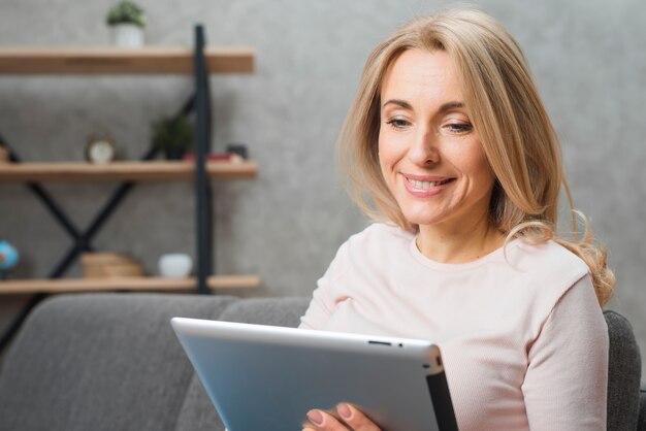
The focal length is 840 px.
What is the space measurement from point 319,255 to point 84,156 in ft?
3.74

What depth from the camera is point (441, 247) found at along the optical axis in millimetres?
1241

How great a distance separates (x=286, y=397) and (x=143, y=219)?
2877 mm

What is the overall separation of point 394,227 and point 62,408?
880 mm

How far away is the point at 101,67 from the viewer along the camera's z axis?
3572mm

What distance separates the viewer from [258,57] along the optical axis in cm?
378

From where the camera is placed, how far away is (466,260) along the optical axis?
4.00 feet

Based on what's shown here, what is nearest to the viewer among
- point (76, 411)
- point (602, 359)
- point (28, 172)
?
point (602, 359)

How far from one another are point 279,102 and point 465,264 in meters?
2.68

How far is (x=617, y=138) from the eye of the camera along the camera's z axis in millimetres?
3793

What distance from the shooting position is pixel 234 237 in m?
3.76

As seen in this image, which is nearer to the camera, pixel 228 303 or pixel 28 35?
pixel 228 303

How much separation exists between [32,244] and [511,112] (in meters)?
3.06

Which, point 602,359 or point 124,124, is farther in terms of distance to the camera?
point 124,124

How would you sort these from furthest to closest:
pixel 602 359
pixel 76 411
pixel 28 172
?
pixel 28 172 → pixel 76 411 → pixel 602 359

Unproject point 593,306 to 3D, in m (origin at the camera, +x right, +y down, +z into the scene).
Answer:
(0.34, 0.11, 1.05)

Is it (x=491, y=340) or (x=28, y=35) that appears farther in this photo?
(x=28, y=35)

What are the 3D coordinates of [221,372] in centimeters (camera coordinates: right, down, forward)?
(-13, 20, 104)

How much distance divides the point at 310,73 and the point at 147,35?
0.75 metres

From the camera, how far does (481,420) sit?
108cm

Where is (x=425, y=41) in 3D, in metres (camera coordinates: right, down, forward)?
(0.14, -0.24, 1.17)

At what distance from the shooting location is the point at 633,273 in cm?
378

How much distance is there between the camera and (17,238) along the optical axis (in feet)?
12.2
